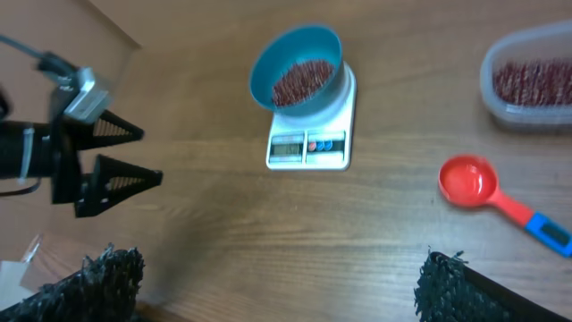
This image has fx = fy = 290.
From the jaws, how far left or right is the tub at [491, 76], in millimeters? My estimate is 252 millimeters right.
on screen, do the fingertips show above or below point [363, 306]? In the picture, the fingertips are above point [363, 306].
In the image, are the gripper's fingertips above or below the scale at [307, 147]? In the image, the gripper's fingertips are below the scale at [307, 147].
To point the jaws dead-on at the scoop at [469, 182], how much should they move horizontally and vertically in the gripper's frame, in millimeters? You'd move 236 millimeters right and 106 millimeters down.
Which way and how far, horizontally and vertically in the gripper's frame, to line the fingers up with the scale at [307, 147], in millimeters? It's 39 millimeters right and 116 millimeters down.
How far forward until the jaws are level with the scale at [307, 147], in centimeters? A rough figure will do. The scale at [307, 147]: 39 centimeters.
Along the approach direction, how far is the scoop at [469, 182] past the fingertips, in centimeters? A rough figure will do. The scoop at [469, 182]: 25 centimeters.
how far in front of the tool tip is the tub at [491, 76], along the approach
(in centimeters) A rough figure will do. That'd be 29 centimeters.
